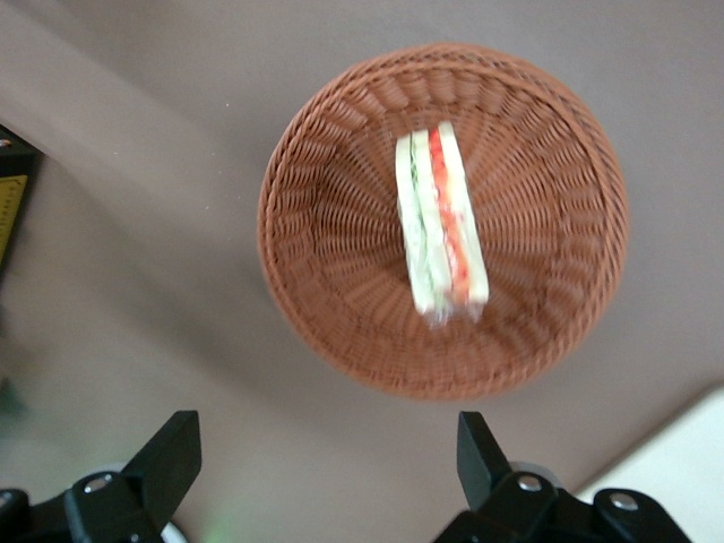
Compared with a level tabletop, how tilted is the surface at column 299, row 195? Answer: 62 degrees
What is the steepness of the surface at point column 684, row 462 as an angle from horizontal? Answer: 2 degrees
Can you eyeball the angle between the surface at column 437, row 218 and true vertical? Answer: 46 degrees
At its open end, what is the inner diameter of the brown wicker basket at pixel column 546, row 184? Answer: 273 millimeters
